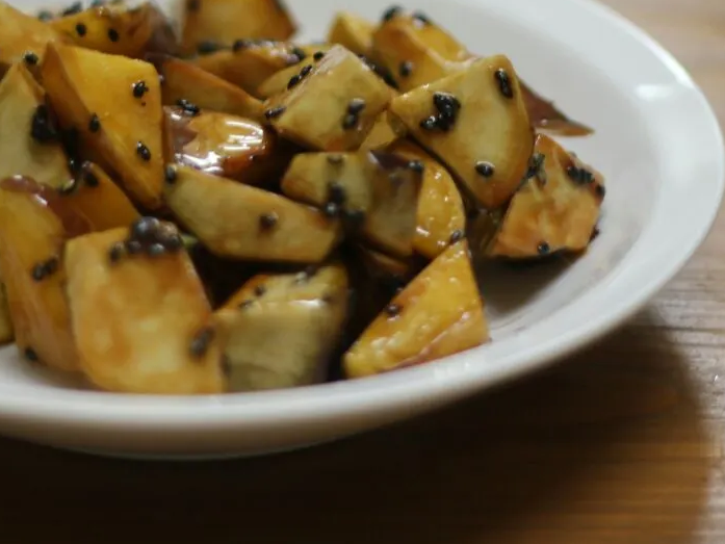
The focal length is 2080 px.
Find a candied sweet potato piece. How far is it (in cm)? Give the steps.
Pixel: (248, 219)
Edges: (164, 190), (333, 247)
Apparent size = sqrt((333 - 164)**2 + (247 - 190)**2) = 178 px
True size ~ 3.7 cm
Depth = focal length * true size / apparent size = 2080 * 3.7 / 178 = 43.2 cm
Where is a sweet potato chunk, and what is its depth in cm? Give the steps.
Pixel: (36, 267)
Edges: (24, 178), (51, 367)
Apparent size = sqrt((51 - 24)**2 + (367 - 178)**2) = 191 px
True size ~ 3.9 cm
Depth = focal length * true size / apparent size = 2080 * 3.9 / 191 = 42.5 cm
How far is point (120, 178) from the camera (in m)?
0.452
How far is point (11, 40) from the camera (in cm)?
47.9
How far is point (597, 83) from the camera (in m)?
0.528
